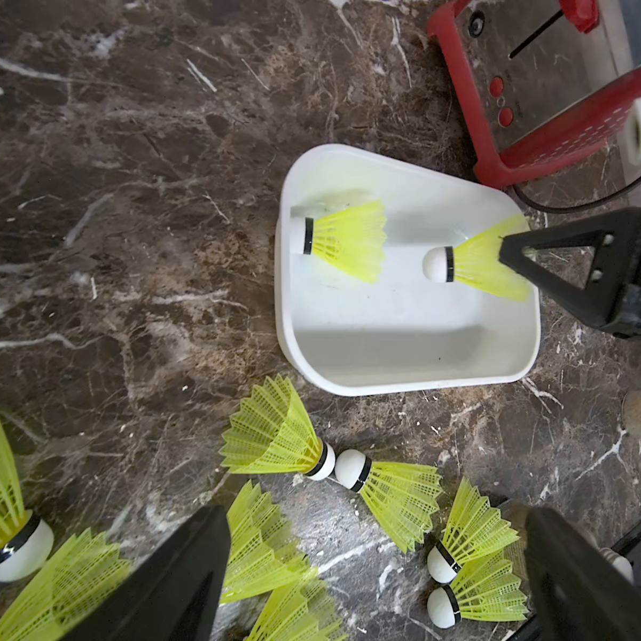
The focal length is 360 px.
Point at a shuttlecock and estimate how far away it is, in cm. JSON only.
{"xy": [399, 488], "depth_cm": 27.5}
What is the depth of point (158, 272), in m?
0.244
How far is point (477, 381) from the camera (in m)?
0.288
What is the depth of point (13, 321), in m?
0.205
